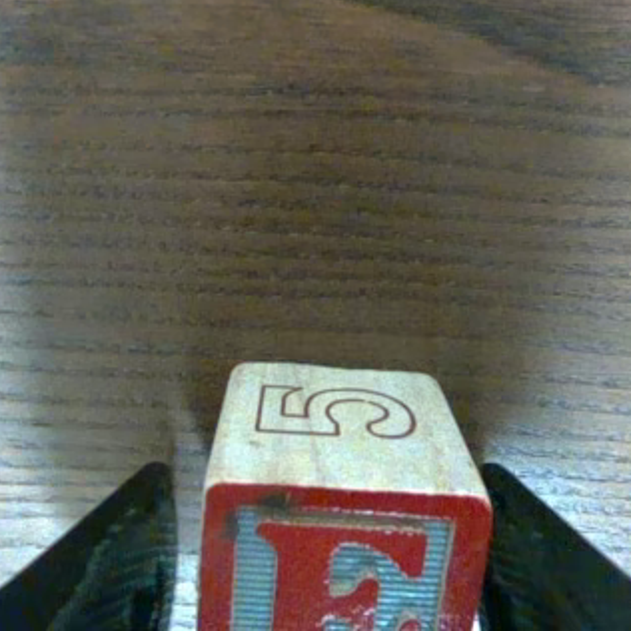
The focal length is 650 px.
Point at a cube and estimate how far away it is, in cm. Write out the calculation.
Pixel: (346, 508)
Edge pixels: (204, 497), (486, 497)
Size in the image = 486 - 204 = 282 px
Physical size ≈ 2.9 cm
Depth = focal length × physical size / size in the image = 650 × 2.9 / 282 = 6.7 cm
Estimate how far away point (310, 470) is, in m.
0.068
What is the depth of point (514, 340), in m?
0.095
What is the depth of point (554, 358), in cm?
9.6
